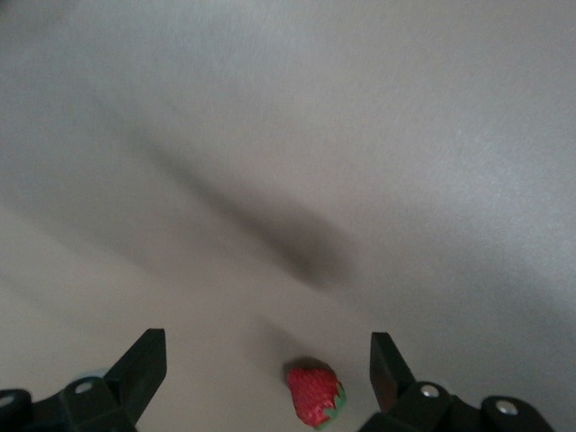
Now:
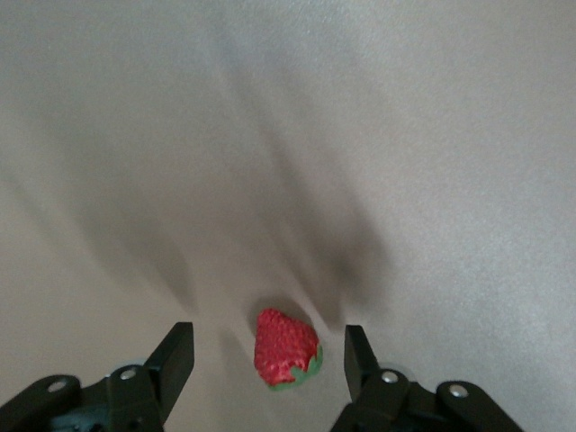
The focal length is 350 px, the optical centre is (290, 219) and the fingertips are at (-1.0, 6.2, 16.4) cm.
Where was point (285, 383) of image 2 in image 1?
[324, 422]
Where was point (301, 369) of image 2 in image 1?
[330, 408]
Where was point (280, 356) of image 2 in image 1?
[312, 405]
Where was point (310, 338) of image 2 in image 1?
[329, 381]
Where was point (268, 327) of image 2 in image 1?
[297, 385]
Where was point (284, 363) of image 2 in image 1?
[317, 408]
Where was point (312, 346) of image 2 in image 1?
[332, 385]
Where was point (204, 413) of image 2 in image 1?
out of view
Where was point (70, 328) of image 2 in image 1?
out of view
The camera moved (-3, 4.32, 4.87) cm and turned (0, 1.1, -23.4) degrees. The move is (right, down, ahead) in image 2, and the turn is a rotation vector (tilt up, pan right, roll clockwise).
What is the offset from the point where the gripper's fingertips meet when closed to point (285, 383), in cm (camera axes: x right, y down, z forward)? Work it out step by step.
Match in image 1: (324, 422)
Lens distortion: small
With the camera's turn undone = (324, 422) rotated by (0, -1.1, 23.4) degrees = (234, 418)
Parallax in x = 234 - 285 = -51 px
Pixels from centre = 234 - 290 = -56 px
Depth = (focal length * move right - pixels from centre * move ahead) / parallax = (350 * (-3) - (-56) * 4.87) / (-51) = (-1050 - (-272.72)) / (-51) = -777.28 / (-51) = 15.2 cm
Right of the camera = (x - centre x) * depth / focal length = (285 - 290) * 15.2 / 350 = -0.2 cm
Down from the camera = (y - centre y) * depth / focal length = (383 - 219) * 15.2 / 350 = 7.1 cm
From the fingertips = (right, down, depth) - fingertips = (-0.2, 7.1, 15.2) - (-1.0, 6.2, 16.4) = (0.8, 0.9, -1.2) cm
Between the fingers? yes
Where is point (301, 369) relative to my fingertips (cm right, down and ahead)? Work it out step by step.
Match in image 1: (330, 408)
Lens distortion: small
With the camera's turn undone = (330, 408) rotated by (0, -1.1, 23.4) degrees = (245, 407)
Parallax in x = 245 - 301 = -56 px
Pixels from centre = 245 - 290 = -45 px
Depth = (focal length * move right - pixels from centre * move ahead) / parallax = (350 * (-3) - (-45) * 4.87) / (-56) = (-1050 - (-219.15)) / (-56) = -830.85 / (-56) = 14.8 cm
Right of the camera = (x - centre x) * depth / focal length = (301 - 290) * 14.8 / 350 = 0.5 cm
Down from the camera = (y - centre y) * depth / focal length = (369 - 219) * 14.8 / 350 = 6.3 cm
From the fingertips = (right, down, depth) - fingertips = (0.5, 6.3, 14.8) - (-1.0, 6.2, 16.4) = (1.5, 0.1, -1.6) cm
Between the fingers? yes
